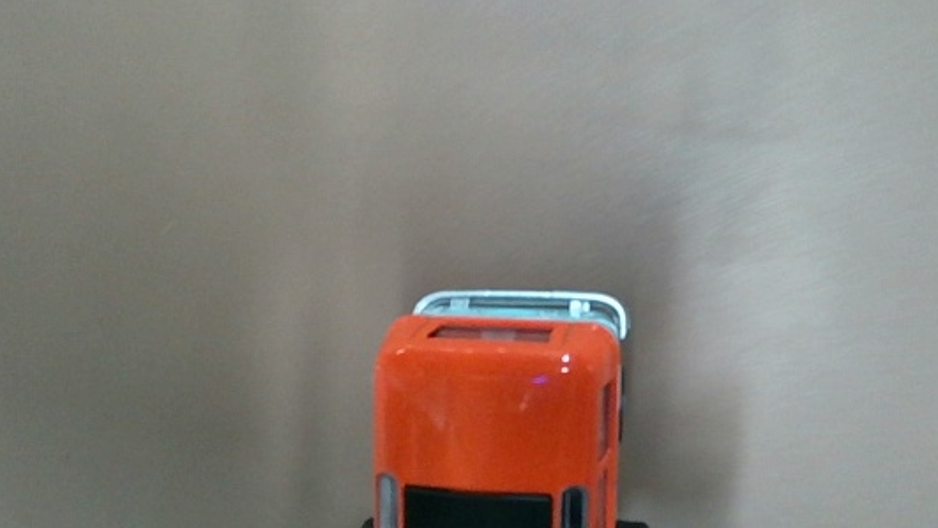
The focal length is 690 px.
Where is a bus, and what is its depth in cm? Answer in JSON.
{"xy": [499, 384], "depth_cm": 11.5}
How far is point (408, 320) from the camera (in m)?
0.127
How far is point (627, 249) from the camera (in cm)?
17.8
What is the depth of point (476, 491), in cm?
11.5
